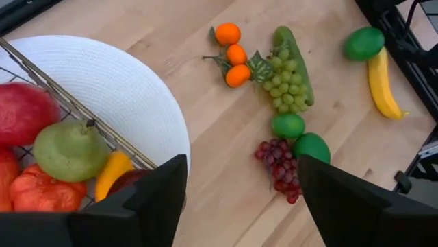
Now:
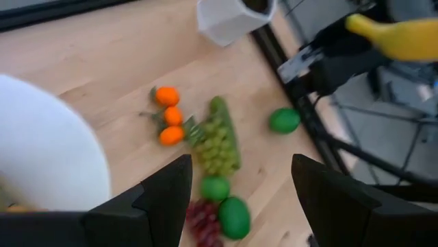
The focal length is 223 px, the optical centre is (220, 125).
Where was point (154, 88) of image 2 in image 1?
[212, 28]
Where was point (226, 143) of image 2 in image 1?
[296, 77]
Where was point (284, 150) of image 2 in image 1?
[363, 80]
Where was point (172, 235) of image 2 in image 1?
on the gripper
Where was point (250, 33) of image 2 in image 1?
out of view
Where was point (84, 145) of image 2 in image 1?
[158, 95]
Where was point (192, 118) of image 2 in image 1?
[257, 54]
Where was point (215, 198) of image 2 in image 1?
[290, 136]
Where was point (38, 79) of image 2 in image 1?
[107, 36]
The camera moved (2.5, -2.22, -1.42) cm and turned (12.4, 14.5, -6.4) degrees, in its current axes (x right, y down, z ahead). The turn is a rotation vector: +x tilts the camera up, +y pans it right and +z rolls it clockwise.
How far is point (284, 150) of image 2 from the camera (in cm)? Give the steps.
In image 1: (363, 80)
Lens distortion: small
With the camera's turn undone = (363, 80) rotated by (-12.4, -14.5, 6.4) degrees = (293, 143)
Shift in x = 293 - 284 = 9 px, too small to triangulate
Depth by eye: about 60.0 cm
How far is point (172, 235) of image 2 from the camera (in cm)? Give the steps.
In image 1: it moves with the camera, so can't triangulate
Depth by eye: about 7.8 cm
